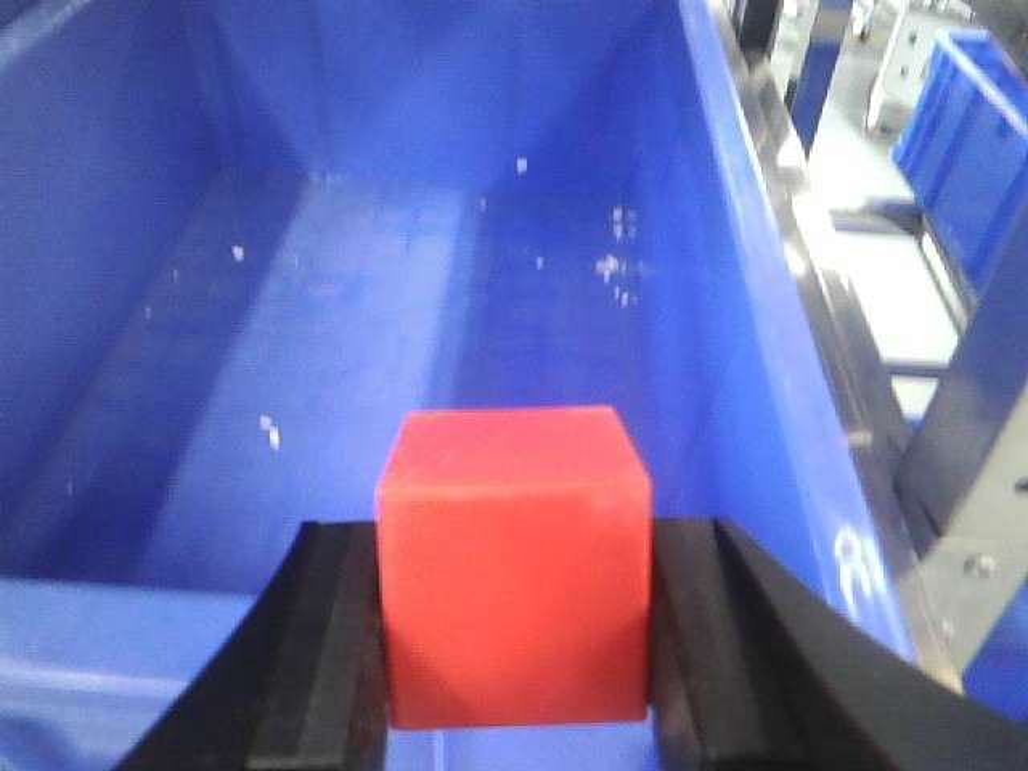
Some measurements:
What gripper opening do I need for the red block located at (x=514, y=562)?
Maybe 3.4 centimetres.
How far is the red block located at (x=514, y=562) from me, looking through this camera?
It's roughly 9.9 centimetres from the lens.
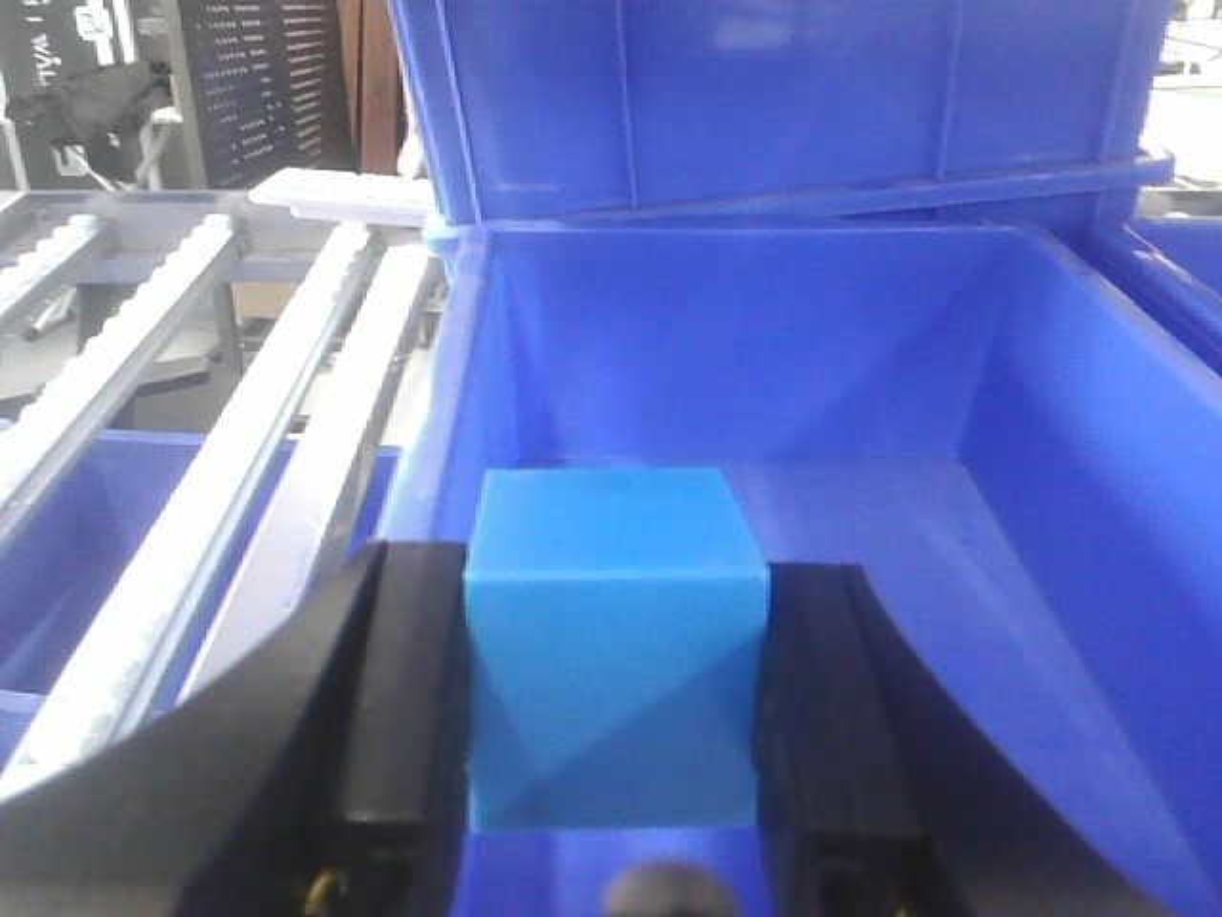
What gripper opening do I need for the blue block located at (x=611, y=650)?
Maybe 3.2 centimetres.
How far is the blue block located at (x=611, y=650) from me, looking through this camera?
It's roughly 10.8 centimetres from the lens.
